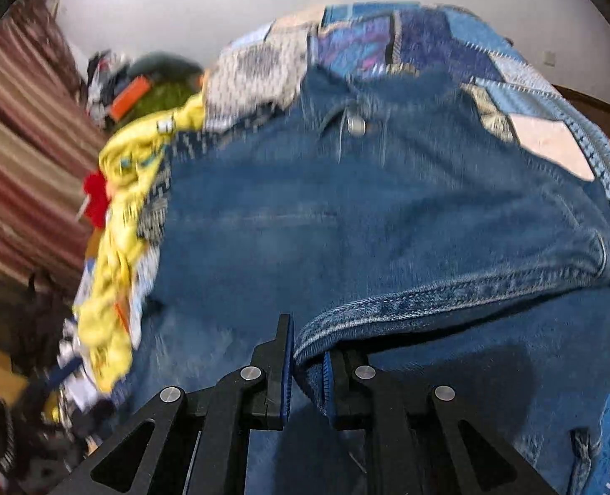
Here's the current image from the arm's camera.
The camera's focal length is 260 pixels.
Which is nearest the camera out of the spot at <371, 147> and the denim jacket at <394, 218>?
denim jacket at <394, 218>
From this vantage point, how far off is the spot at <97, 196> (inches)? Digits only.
19.5
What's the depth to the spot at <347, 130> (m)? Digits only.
0.220
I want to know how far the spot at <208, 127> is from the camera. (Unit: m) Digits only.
0.455
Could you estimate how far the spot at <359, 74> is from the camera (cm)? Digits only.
33.4
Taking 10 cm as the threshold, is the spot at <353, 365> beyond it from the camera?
no
